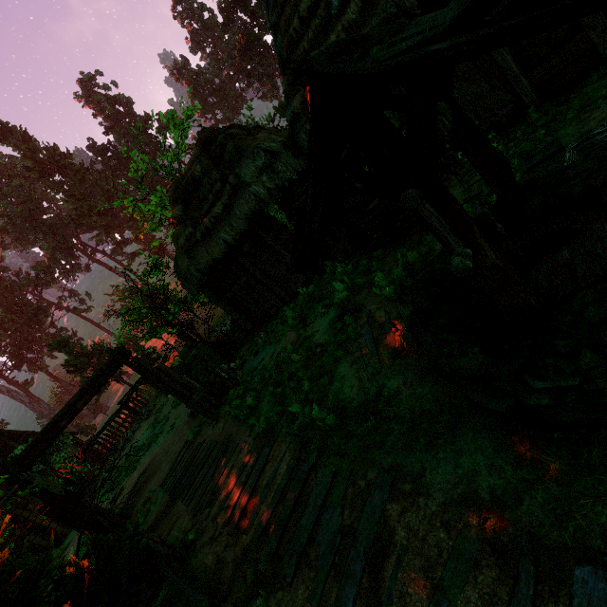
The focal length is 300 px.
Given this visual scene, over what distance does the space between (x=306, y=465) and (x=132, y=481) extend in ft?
38.4

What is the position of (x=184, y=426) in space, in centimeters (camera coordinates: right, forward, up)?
(-468, 1194, -483)

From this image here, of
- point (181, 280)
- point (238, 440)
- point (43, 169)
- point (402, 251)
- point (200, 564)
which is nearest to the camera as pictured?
point (200, 564)

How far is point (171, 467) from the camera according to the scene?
379 inches

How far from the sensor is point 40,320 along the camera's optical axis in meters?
40.7

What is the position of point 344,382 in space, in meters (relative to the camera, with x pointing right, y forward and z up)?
(0.69, 5.06, -1.32)

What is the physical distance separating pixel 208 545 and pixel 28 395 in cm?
4966

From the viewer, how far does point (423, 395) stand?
3500 mm

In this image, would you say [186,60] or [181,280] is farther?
[186,60]

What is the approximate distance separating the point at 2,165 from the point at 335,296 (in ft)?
223

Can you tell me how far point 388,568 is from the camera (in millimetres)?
2684

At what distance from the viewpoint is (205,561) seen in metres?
4.79

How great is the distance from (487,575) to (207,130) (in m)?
12.6

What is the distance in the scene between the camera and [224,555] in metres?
4.56

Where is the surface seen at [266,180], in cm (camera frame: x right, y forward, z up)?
(-111, 923, 374)

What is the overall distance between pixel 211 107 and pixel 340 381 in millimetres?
56887

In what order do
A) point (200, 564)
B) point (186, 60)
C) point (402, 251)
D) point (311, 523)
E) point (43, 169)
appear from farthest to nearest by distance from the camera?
point (186, 60) > point (43, 169) > point (402, 251) > point (200, 564) > point (311, 523)

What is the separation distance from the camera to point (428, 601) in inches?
90.9

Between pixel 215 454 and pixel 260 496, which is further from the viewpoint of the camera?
pixel 215 454

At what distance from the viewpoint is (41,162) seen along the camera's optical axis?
43438 mm

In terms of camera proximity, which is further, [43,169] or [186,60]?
[186,60]

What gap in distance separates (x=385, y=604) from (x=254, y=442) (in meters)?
4.20

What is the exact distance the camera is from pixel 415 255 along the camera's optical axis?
18.1ft
